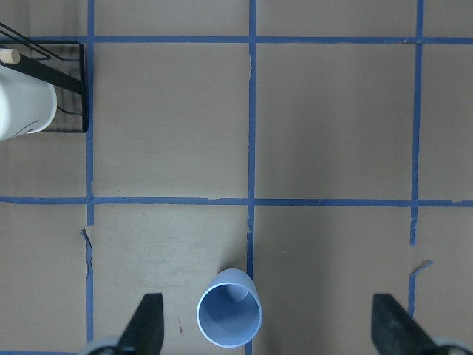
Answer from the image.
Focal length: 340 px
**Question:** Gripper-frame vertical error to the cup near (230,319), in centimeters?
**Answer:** down by 17

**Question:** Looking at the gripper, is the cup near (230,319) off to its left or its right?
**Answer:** left

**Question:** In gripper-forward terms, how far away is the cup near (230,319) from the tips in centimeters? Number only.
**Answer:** 29

